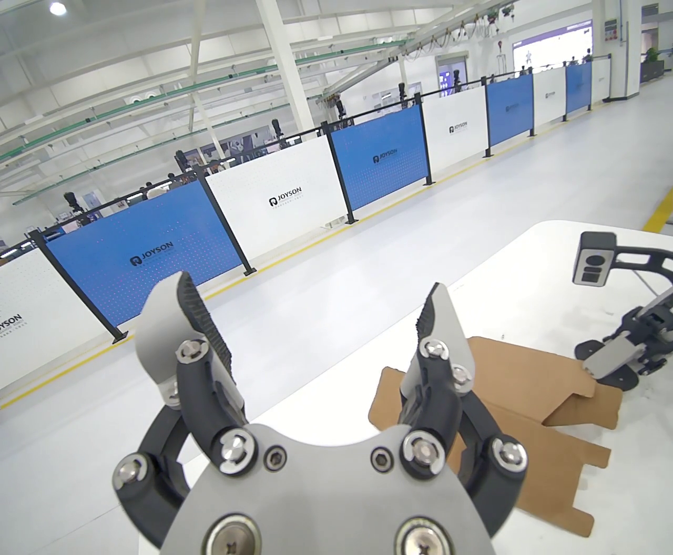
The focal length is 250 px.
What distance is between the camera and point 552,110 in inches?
148.79

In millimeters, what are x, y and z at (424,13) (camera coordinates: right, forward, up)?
(2131, 5111, 6012)

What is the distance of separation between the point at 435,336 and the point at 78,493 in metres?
1.973

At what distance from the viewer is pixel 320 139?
8.865 feet

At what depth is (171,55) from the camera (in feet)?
12.543

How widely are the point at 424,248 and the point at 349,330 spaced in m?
1.074

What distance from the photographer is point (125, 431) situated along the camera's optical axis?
54.95 inches

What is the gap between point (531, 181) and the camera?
8.750 feet

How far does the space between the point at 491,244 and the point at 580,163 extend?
216.5 centimetres

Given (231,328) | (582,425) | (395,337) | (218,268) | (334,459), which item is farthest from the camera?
(218,268)

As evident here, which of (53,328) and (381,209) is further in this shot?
(381,209)

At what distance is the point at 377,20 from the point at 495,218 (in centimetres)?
561.6

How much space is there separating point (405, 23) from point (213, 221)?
253.33 inches

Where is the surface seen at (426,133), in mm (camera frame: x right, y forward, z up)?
(1298, 3231, 1985)

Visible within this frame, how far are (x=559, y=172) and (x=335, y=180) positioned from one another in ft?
8.265

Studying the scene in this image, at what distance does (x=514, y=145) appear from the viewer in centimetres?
389.2

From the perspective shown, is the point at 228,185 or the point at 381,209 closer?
the point at 228,185

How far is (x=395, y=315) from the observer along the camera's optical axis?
1535 millimetres

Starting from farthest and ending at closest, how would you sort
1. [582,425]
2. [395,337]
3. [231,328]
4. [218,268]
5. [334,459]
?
[218,268]
[231,328]
[395,337]
[582,425]
[334,459]

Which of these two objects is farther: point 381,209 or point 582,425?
point 381,209

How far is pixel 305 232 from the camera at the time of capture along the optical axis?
2.901m

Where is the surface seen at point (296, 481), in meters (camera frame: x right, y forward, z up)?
(-0.007, 0.054, -0.043)

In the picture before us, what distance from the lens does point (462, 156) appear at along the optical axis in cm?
358.0
